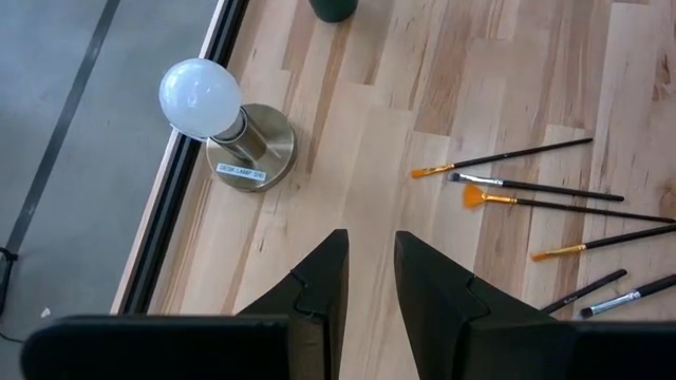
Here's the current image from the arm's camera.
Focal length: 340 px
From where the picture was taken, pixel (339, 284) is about 0.078 metres away.
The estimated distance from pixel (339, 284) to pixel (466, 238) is 0.277 metres.
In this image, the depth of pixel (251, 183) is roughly 0.356 metres.
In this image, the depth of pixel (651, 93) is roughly 0.325 metres.
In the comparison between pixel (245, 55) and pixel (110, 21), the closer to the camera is pixel (245, 55).
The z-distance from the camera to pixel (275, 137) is 0.363 metres.
